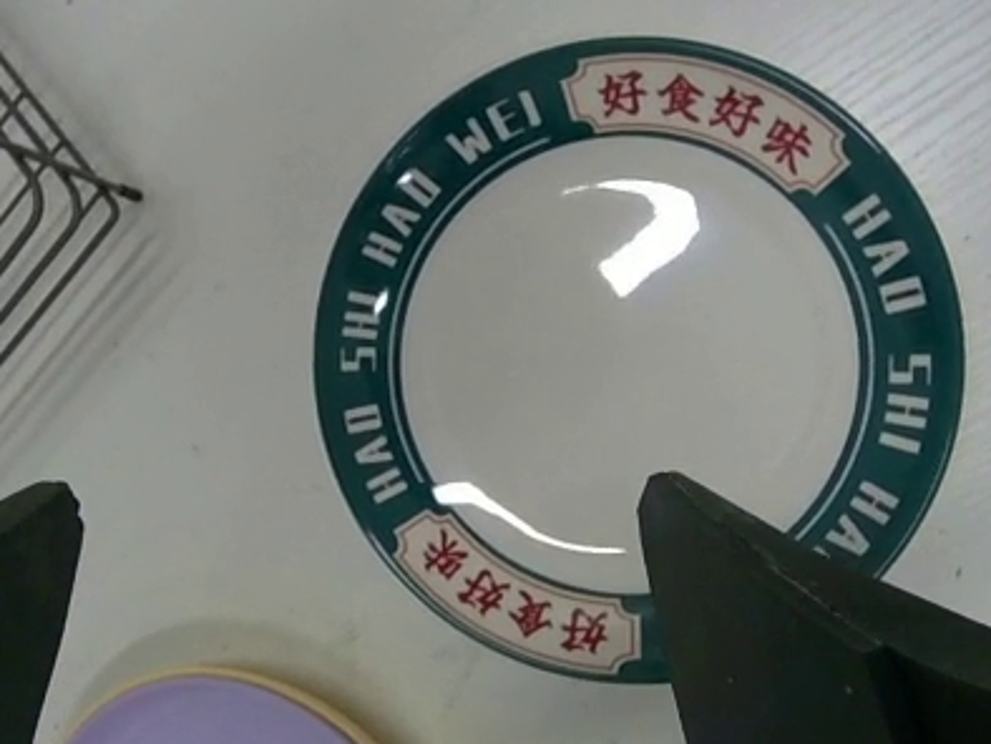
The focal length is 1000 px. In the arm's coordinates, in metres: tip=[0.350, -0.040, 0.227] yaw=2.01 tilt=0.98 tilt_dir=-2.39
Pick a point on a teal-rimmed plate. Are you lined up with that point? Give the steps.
Teal-rimmed plate: at (642, 350)
Where the gripper would land if lowered straight down: (626, 444)
Offset right in the picture ~ 0.006 m
Offset up in the picture ~ 0.030 m
Picture right, in the arm's axes = (cos(yaw), sin(yaw)) = (cos(2.01), sin(2.01)) = (-0.425, 0.905)
Picture up, in the arm's axes = (-sin(yaw), cos(yaw)) = (-0.905, -0.425)
Move = offset right * picture right + offset up * picture up = 0.006 * (-0.425, 0.905) + 0.030 * (-0.905, -0.425) = (-0.030, -0.007) m
New position = tip + move = (0.350, -0.040) + (-0.030, -0.007) = (0.320, -0.047) m
Length of the move = sqrt((-0.030)**2 + (-0.007)**2) = 0.031 m
Lined up (within 0.02 m)? 0.031 >= 0.02, so no
